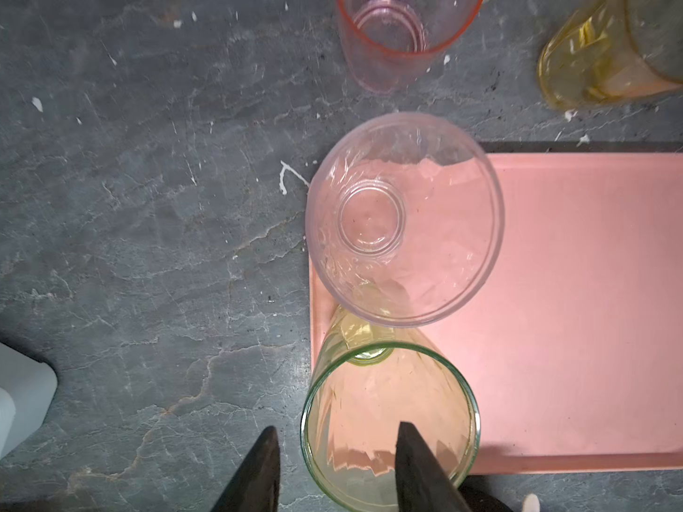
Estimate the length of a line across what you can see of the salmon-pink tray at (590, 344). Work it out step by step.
Real span ≈ 27.5 cm
Edge pixels: (593, 154), (593, 471)
Apparent span = 471 - 154 = 317 px
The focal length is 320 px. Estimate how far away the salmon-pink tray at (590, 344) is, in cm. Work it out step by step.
Depth = focal length * real span / apparent span = 320 * 27.5 / 317 = 27.8 cm
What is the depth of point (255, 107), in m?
0.258
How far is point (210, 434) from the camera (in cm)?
30.0
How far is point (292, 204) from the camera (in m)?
0.270
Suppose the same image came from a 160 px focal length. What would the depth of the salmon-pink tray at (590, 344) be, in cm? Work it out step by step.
Depth = focal length * real span / apparent span = 160 * 27.5 / 317 = 13.9 cm
